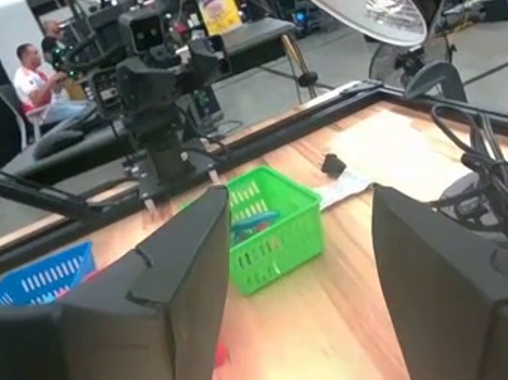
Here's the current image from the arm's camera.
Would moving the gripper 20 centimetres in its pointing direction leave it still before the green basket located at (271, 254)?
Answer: yes
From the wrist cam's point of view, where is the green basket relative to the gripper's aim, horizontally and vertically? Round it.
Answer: 0 centimetres left, then 21 centimetres down
